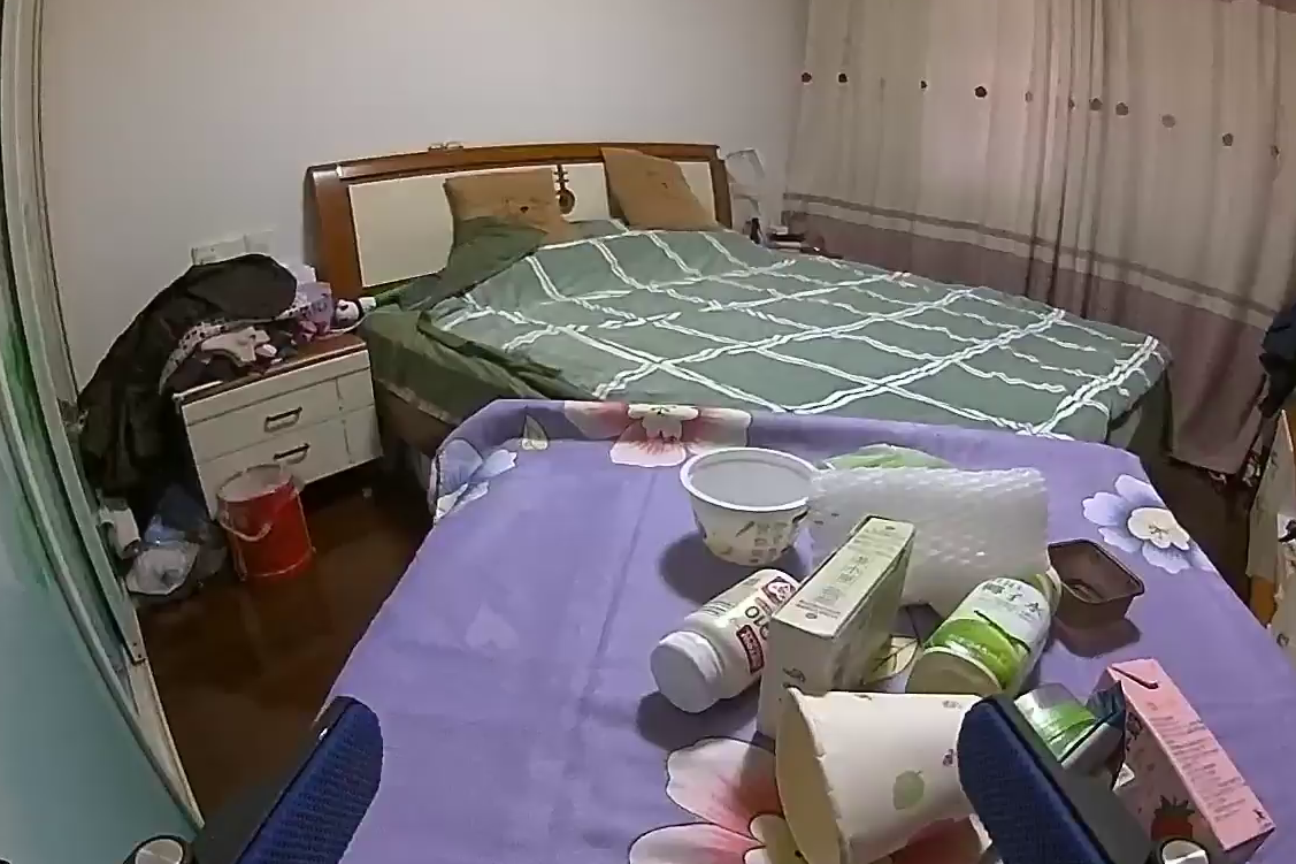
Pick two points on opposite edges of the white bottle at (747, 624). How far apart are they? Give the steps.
Actual size ≈ 9.0 cm
Edge pixels: (667, 697), (796, 581)
Apparent size = √((796 − 667)² + (697 − 581)²) = 173 px
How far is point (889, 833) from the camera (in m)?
0.240
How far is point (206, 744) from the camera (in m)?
1.182
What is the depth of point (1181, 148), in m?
2.024
